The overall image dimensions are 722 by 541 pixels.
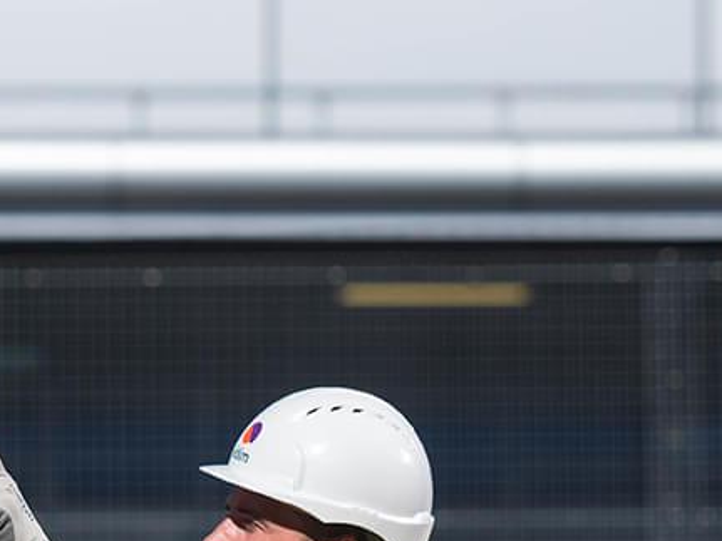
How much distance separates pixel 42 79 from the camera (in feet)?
106

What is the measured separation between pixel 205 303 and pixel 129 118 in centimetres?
663

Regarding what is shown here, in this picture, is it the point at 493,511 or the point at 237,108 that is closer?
the point at 493,511

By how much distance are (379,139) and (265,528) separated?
73.0 ft

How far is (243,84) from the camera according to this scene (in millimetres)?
32794

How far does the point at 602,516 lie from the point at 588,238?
176 cm

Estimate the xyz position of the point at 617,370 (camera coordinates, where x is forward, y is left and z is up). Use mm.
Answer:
(26622, -1322, -519)

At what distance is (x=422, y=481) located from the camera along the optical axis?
8.66 meters

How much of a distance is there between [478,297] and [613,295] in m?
0.92

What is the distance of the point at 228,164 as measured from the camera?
29893 millimetres

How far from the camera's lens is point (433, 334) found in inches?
1074

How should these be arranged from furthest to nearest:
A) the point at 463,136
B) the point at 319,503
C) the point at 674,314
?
the point at 463,136, the point at 674,314, the point at 319,503

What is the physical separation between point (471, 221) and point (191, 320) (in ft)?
9.18

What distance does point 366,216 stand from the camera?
30.0 meters

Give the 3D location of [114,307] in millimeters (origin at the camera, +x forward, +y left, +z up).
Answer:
(25803, 1234, -184)

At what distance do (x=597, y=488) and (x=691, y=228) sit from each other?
2.23 metres

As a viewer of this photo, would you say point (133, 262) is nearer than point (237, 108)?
Yes

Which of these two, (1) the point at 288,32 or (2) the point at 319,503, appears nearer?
(2) the point at 319,503

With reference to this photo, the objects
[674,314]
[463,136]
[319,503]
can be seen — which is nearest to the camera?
[319,503]

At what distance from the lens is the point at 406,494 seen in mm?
8564

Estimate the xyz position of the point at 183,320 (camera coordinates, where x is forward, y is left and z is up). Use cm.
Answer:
(2595, 89, -25)

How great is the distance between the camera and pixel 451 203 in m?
30.1

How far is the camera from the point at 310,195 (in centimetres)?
2994
